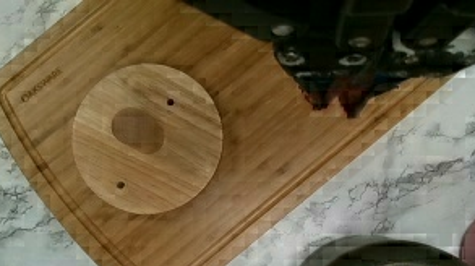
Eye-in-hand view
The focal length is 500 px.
### Width of the round wooden lid located at (132,120) please. [centimetres]
approximately 13.9 centimeters

